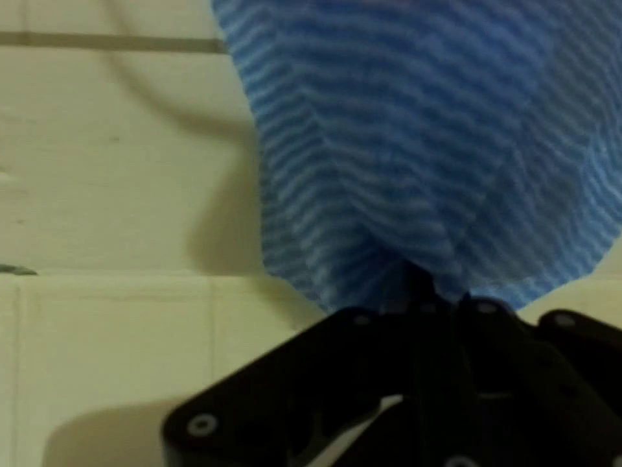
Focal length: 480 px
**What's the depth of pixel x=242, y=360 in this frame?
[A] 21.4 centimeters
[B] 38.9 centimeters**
A

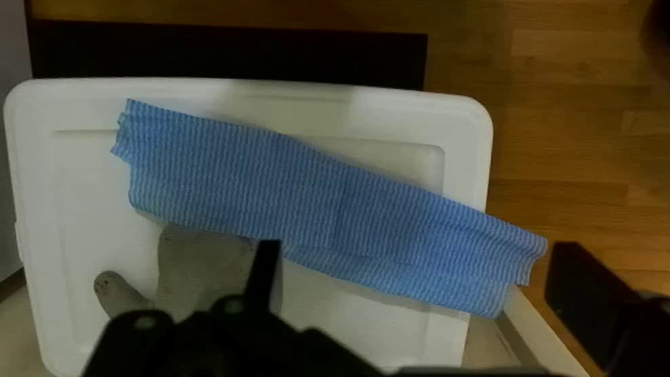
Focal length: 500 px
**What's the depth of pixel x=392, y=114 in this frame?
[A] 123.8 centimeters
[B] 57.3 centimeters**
B

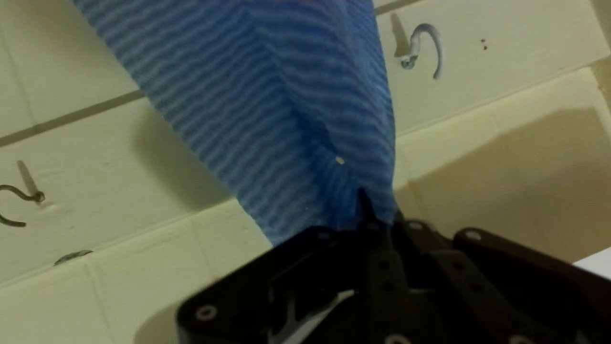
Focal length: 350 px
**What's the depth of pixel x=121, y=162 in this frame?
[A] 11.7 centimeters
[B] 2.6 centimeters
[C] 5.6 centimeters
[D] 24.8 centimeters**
D

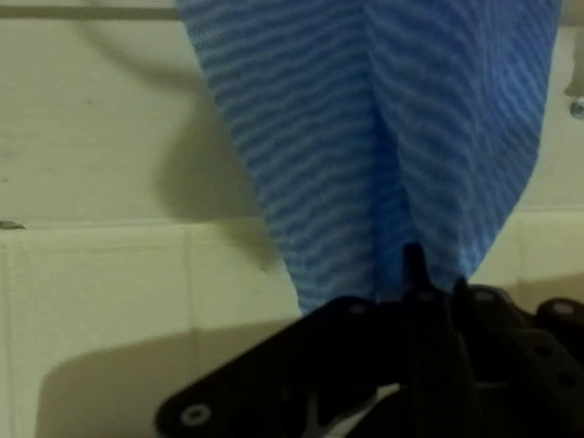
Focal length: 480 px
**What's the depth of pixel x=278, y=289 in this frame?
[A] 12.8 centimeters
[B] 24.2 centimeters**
B

